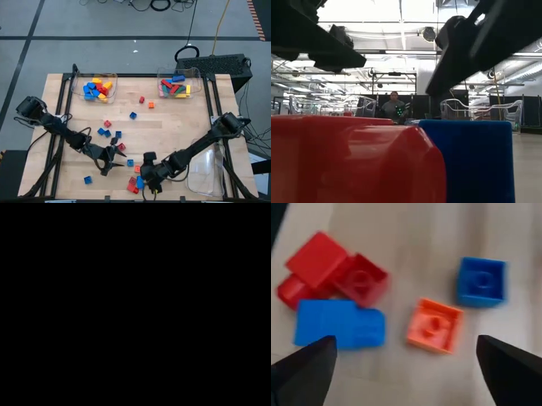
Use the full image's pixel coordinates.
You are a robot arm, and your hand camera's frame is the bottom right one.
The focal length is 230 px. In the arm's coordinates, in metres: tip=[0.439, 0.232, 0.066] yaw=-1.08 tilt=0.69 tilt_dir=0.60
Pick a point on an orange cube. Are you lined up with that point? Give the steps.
Orange cube: pixel (434, 326)
Going straight down, the gripper lands at: (407, 357)
Error right in the image: about 0.020 m
Error up in the image: about 0.020 m
Image right, in the arm's axes = (cos(yaw), sin(yaw)) = (cos(-1.08), sin(-1.08)) = (0.471, -0.882)
Image up, in the arm's axes = (-sin(yaw), cos(yaw)) = (0.882, 0.471)
Move = error right * image right + error up * image up = 0.020 * (0.471, -0.882) + 0.020 * (0.882, 0.471) = (0.027, -0.008) m
Target = tip + move = (0.439, 0.232) + (0.027, -0.008) = (0.466, 0.224) m
Length of the move = sqrt(0.027^2 + (-0.008)^2) = 0.028 m
Lined up (within 0.02 m)? 0.028 >= 0.02, so no
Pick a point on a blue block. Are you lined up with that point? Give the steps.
Blue block: pixel (339, 326)
Going straight down, the gripper lands at: (407, 357)
Error right in the image: about -0.043 m
Error up in the image: about 0.016 m
Image right, in the arm's axes = (cos(yaw), sin(yaw)) = (cos(-1.08), sin(-1.08)) = (0.471, -0.882)
Image up, in the arm's axes = (-sin(yaw), cos(yaw)) = (0.882, 0.471)
Move = error right * image right + error up * image up = -0.043 * (0.471, -0.882) + 0.016 * (0.882, 0.471) = (-0.006, 0.045) m
Target = tip + move = (0.439, 0.232) + (-0.006, 0.045) = (0.433, 0.277) m
Length of the move = sqrt((-0.006)^2 + 0.045^2) = 0.045 m
Lined up (within 0.02 m)? 0.045 >= 0.02, so no
